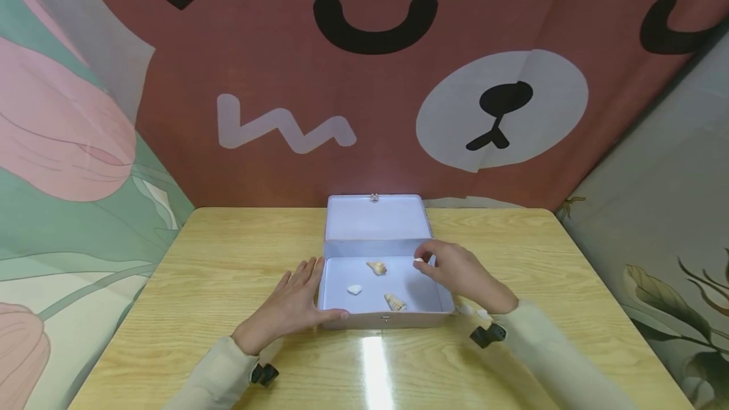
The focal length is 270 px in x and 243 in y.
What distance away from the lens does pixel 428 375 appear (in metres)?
0.45

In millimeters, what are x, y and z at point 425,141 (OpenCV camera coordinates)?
(139, -155, 590)

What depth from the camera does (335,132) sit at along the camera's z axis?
0.56 metres

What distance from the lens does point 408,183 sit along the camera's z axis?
27.35 inches

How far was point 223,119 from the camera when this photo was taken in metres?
0.54

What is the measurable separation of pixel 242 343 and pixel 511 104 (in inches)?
25.50

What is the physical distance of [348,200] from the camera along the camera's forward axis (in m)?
0.72

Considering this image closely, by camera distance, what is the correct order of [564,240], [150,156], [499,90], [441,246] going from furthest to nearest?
[564,240]
[150,156]
[499,90]
[441,246]

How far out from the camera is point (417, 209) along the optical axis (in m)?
0.69

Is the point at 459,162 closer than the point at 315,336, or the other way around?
the point at 315,336

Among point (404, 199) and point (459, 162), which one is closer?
point (459, 162)

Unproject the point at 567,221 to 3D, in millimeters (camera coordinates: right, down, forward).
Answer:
(555, 48, 726)

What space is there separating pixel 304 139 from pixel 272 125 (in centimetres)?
7.0

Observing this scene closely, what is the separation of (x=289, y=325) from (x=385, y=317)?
16.8 centimetres

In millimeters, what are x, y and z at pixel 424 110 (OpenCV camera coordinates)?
(125, -209, 535)

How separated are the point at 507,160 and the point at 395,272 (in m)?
0.39

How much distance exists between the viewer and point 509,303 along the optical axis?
384 millimetres

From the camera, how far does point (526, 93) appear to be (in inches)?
20.18

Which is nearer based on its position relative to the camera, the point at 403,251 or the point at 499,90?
the point at 499,90

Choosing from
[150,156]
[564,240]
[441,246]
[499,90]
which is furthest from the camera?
[564,240]

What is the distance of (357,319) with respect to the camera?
0.46m

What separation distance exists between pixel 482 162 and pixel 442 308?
37.2cm

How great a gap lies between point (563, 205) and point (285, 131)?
750mm
